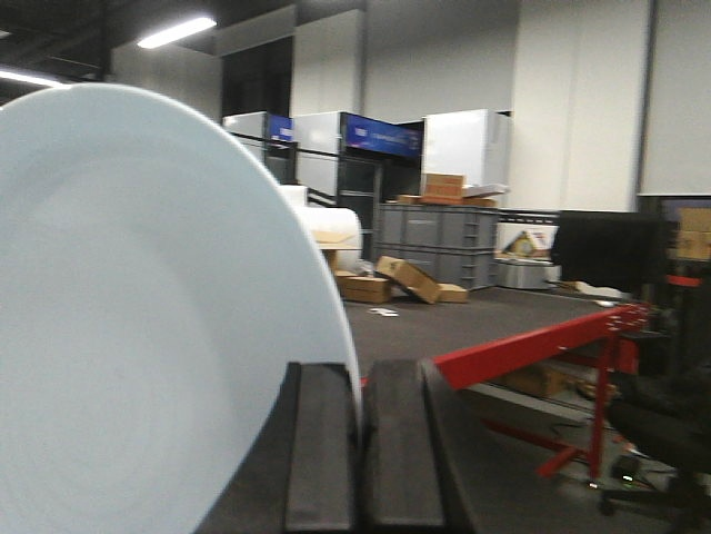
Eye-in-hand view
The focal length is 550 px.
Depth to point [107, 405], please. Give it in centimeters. 16.3 cm
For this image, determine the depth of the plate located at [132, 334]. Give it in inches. 6.4 in
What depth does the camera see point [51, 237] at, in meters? 0.173 m
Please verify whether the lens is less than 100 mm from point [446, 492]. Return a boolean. True
